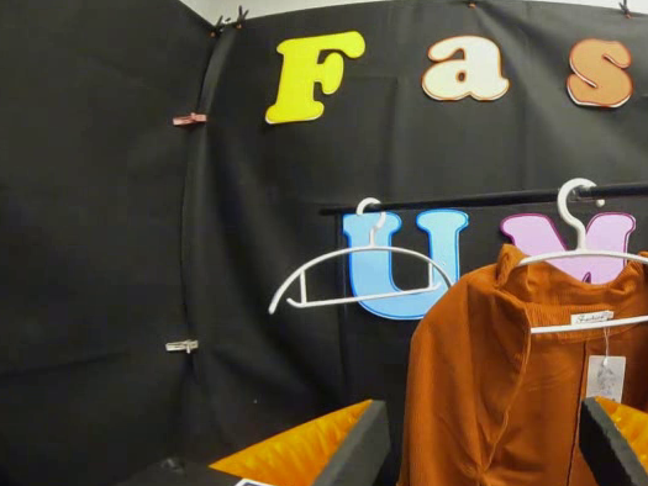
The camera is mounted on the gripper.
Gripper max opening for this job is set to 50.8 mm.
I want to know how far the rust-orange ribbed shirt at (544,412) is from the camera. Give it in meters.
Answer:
0.426 m
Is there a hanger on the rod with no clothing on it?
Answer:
Yes, the left one
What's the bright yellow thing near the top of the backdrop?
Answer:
A letter F
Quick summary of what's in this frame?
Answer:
A rust-orange garment and an empty white hanger hang from a dark rod in front of a black cloth backdrop with colorful letters, with the gripper's jaws at the bottom edge.
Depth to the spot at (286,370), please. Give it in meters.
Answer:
1.108 m
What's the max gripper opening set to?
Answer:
50.8 mm
